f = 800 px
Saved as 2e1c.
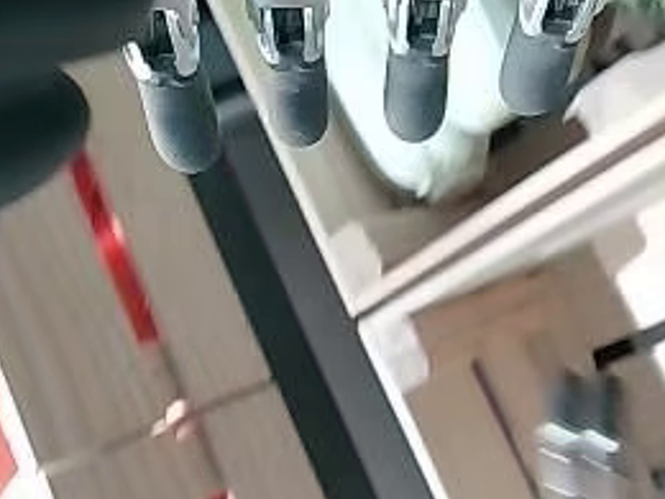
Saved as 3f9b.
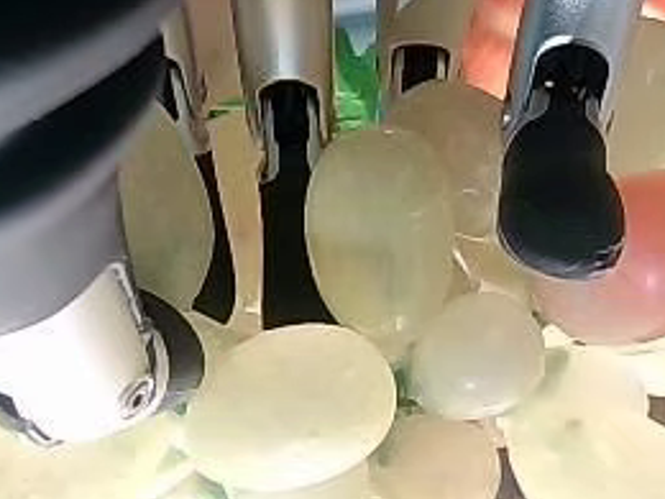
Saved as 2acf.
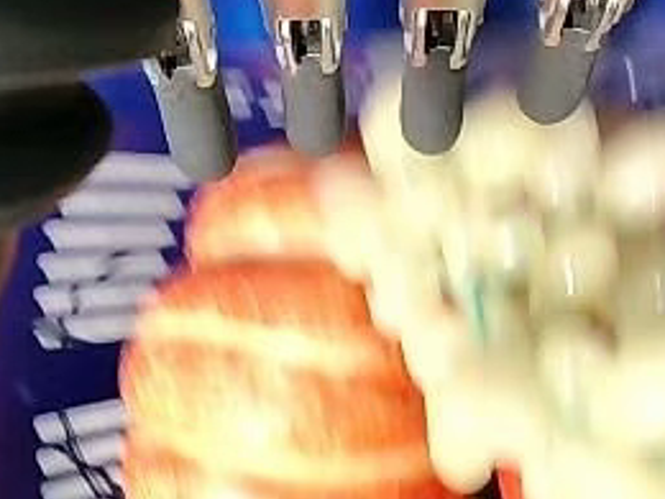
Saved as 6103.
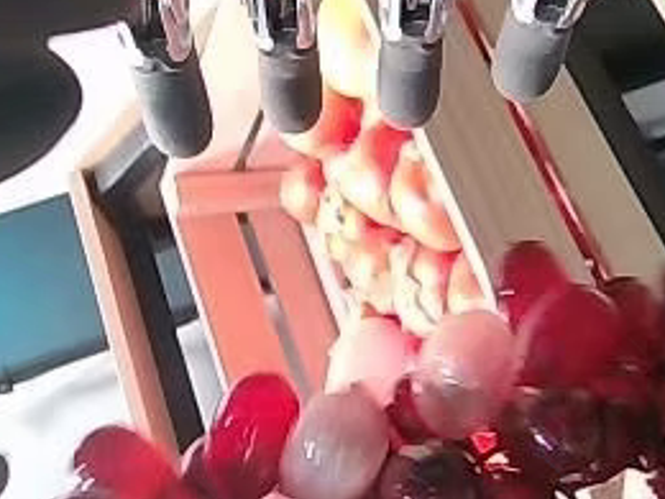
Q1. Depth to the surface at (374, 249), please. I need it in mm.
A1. 655 mm.

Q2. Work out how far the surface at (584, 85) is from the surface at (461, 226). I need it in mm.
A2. 147 mm.

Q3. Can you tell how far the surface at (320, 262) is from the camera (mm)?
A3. 786 mm.

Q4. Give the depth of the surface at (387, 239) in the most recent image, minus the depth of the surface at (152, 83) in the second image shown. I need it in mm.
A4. 577 mm.

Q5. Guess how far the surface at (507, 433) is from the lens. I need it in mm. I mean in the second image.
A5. 128 mm.

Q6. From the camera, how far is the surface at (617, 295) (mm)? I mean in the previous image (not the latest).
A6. 208 mm.

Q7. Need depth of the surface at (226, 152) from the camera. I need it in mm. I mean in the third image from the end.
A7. 143 mm.

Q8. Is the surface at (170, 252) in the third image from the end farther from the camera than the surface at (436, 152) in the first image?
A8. No.

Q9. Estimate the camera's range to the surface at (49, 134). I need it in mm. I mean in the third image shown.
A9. 60 mm.

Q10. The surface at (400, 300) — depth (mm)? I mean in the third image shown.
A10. 247 mm.

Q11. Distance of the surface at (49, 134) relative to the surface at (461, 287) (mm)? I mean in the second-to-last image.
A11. 180 mm.

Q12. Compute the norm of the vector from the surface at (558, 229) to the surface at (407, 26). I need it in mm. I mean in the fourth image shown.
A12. 261 mm.

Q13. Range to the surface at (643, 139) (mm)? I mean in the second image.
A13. 144 mm.

